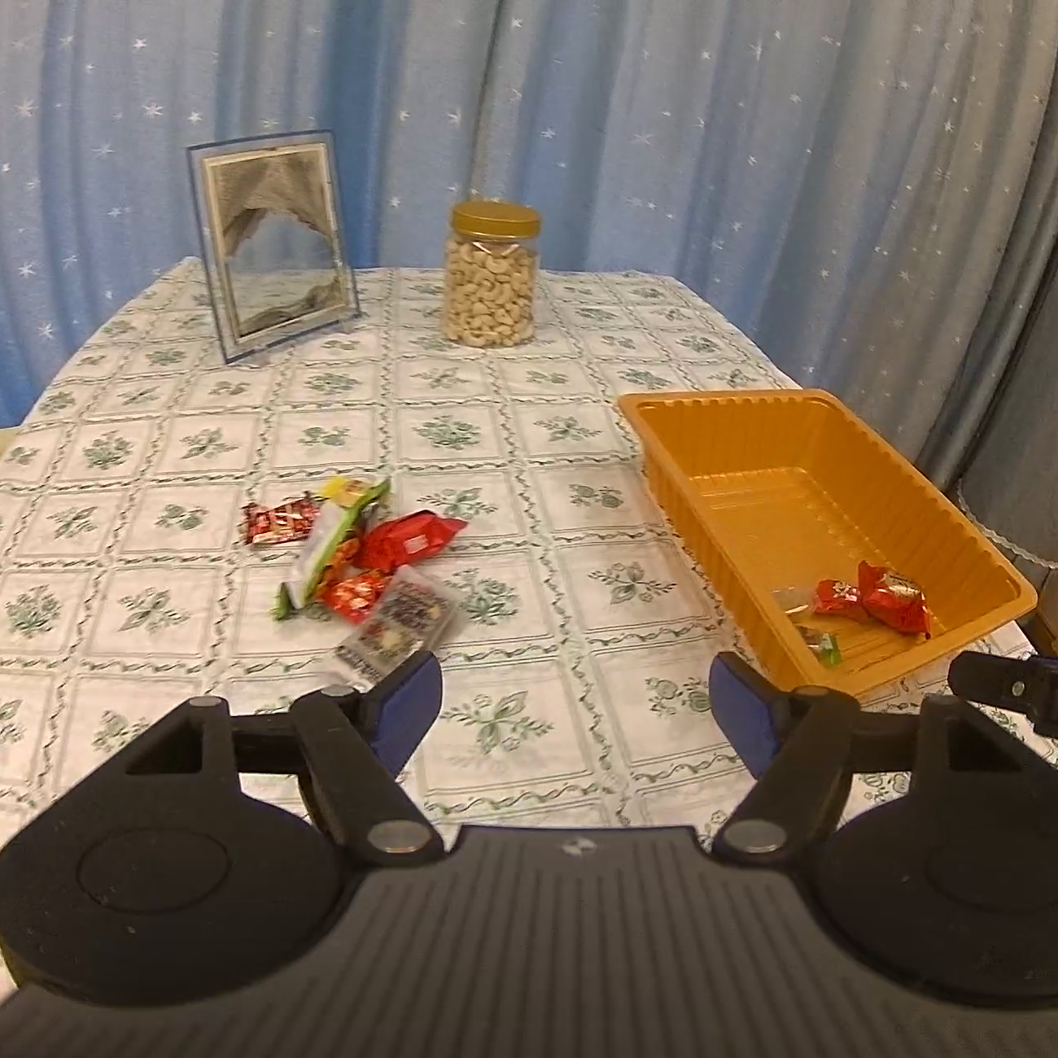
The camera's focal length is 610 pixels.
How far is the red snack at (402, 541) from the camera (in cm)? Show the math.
True size ≈ 6.6 cm
Endpoints: (356, 561), (456, 519)
Apparent size = √((456 − 356)² + (561 − 519)²) = 108 px
Distance = focal length × true size / apparent size = 610 × 6.6 / 108 = 37.3 cm
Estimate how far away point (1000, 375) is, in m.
1.121
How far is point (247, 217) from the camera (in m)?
0.464
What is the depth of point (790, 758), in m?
0.076
